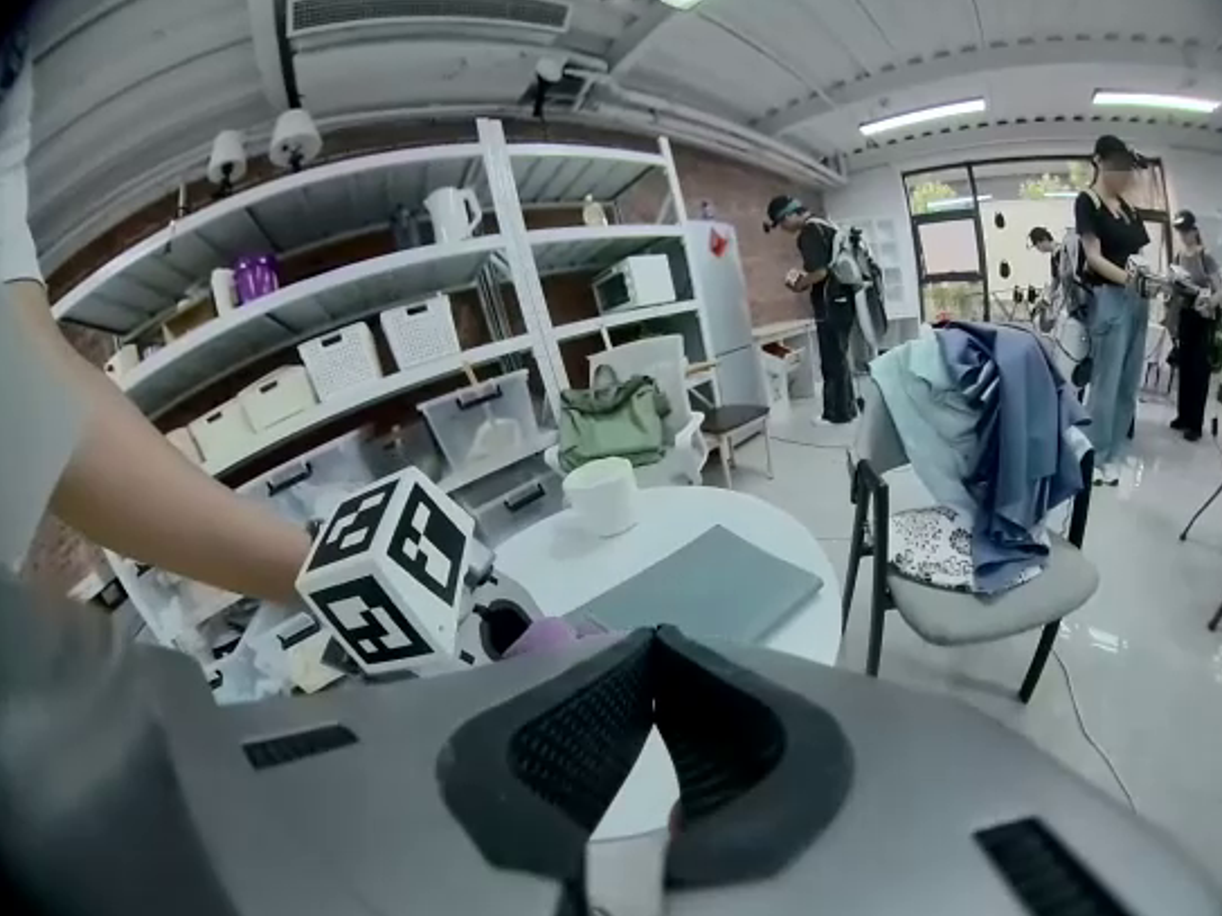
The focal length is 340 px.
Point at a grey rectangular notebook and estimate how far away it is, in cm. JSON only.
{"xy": [719, 588], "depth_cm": 31.5}
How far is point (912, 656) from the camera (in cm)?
74.3
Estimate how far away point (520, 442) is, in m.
1.359
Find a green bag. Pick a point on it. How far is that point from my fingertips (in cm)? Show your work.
Where the fingertips would meet: pixel (639, 623), depth ≈ 10.7 cm
Green bag: pixel (613, 419), depth ≈ 136.0 cm
Ahead = object depth - fingertip depth = 136.0 - 10.7 = 125.3 cm
Right of the fingertips ≈ -18.5 cm
Down from the fingertips ≈ -23.0 cm
Total distance = √(ahead² + right² + down²) = √(125.3² + (-18.5)² + (-23.0)²) = 128.7 cm
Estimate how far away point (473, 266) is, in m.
1.295
